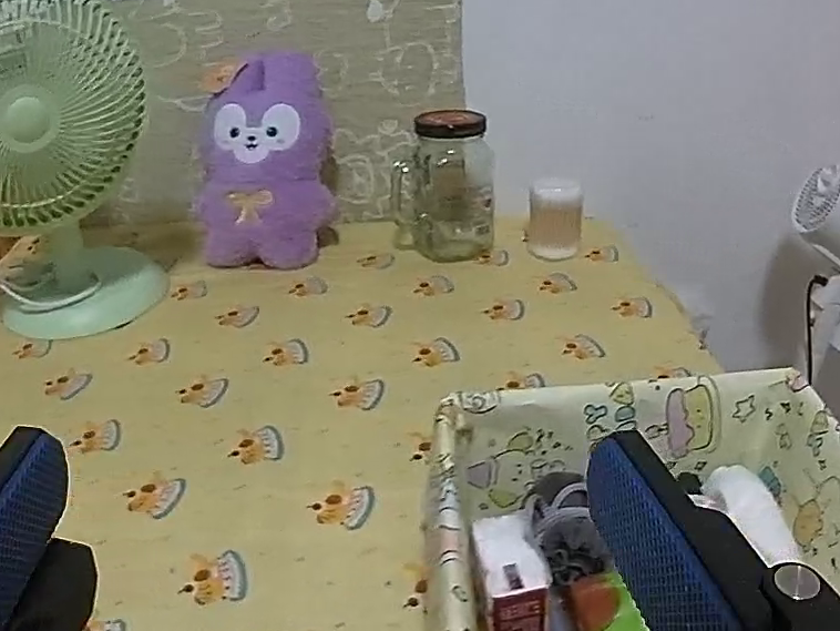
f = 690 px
Q: To put the green fan on the opposite side of the purple plush rabbit in the camera's view, should it be moved right or left?
A: right
Q: Suppose the photo is turned upside down. Does the green fan end up nearer the top than the purple plush rabbit?
A: no
Q: Suppose the purple plush rabbit is to be moved into the green fan's column of the photo. Is the needed shift toward the left?
A: yes
